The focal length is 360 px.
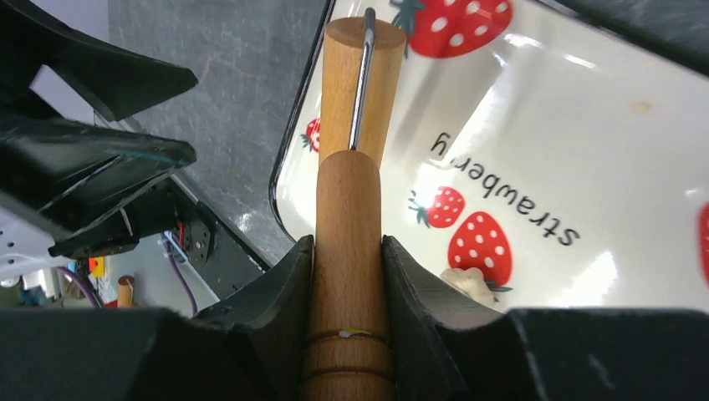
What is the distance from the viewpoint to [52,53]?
23.2 cm

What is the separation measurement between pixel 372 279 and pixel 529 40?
0.172 metres

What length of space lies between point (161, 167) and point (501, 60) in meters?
0.209

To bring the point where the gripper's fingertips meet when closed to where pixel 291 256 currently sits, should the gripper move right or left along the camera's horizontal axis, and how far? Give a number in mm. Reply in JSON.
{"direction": "left", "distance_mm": 19}

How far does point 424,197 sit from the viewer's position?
271 mm

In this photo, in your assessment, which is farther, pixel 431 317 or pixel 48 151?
pixel 48 151

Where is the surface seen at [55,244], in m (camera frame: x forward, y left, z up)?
(0.404, 0.336, -0.048)

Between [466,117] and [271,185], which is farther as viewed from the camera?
[271,185]

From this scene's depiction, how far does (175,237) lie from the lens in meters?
0.557

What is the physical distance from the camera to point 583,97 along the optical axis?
0.194 m

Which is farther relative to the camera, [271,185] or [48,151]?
[271,185]

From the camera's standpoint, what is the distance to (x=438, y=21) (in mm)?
233

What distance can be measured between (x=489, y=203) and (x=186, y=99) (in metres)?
0.394

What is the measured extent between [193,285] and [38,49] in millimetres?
406

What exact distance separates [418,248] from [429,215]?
3.0 centimetres

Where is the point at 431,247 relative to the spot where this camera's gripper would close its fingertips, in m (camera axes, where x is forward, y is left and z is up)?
(0.127, -0.062, -0.018)

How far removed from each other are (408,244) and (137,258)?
0.623m

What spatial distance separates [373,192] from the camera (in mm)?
150

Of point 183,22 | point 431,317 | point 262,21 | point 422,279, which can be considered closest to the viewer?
point 431,317

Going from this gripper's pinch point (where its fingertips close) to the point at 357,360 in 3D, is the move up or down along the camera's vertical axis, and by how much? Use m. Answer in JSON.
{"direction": "down", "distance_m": 0.027}

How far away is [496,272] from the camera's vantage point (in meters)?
0.249

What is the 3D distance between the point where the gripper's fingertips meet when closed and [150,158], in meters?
0.128

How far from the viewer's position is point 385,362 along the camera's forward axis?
4.04 inches

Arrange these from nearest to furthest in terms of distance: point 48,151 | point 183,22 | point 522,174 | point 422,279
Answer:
point 422,279 → point 48,151 → point 522,174 → point 183,22

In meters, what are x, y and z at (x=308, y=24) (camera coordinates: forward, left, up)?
(0.305, 0.037, 0.151)

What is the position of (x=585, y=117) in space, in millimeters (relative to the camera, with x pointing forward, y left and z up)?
(196, -127, 46)

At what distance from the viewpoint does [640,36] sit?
17.5 centimetres
